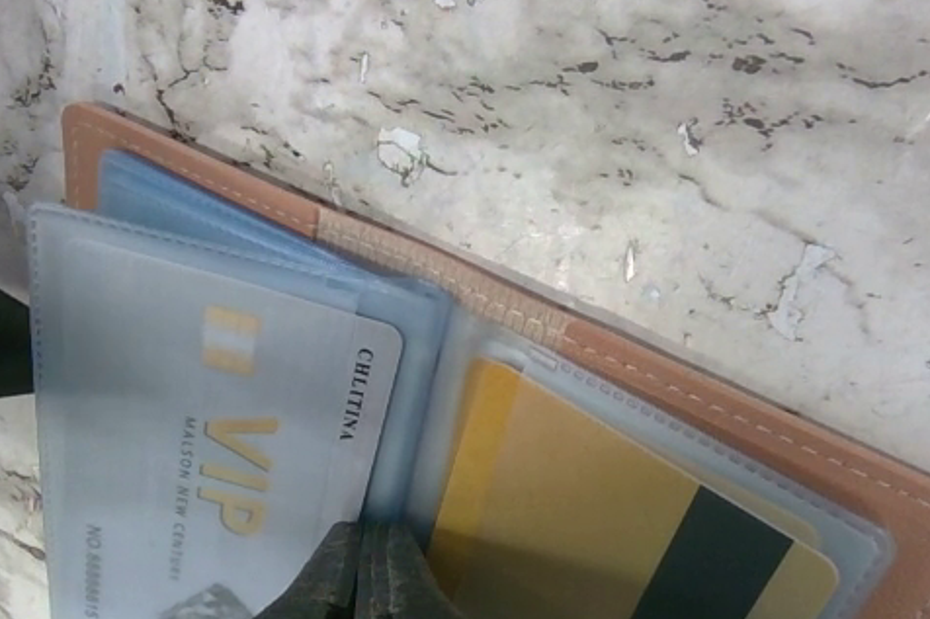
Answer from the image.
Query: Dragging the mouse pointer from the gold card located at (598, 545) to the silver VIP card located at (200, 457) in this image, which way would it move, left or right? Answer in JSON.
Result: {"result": "left"}
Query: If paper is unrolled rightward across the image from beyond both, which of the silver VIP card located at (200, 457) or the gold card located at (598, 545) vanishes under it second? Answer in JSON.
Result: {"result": "the gold card"}
